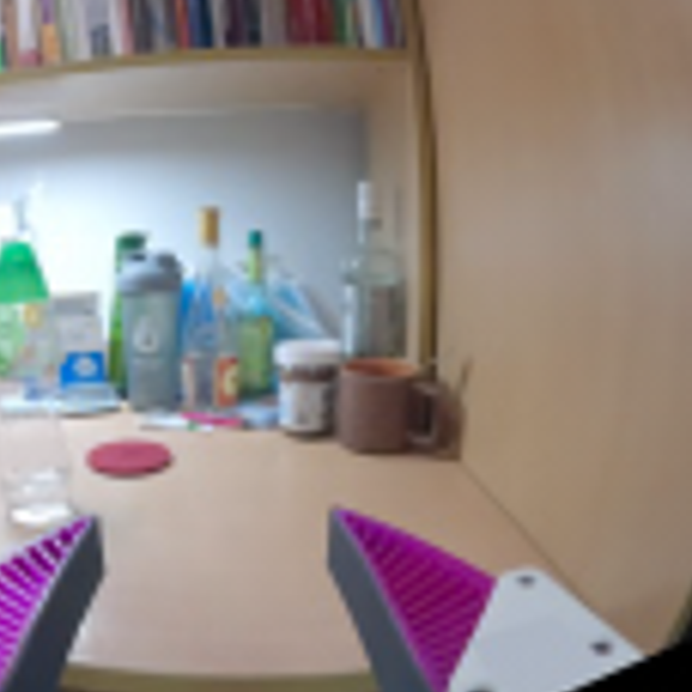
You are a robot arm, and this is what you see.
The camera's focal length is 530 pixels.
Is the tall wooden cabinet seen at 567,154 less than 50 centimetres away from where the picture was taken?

yes

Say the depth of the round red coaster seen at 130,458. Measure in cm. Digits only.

50.9

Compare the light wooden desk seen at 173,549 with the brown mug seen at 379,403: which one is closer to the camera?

light wooden desk

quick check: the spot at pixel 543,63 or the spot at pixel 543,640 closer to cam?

spot at pixel 543,640

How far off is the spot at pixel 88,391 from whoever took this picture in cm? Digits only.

68.1

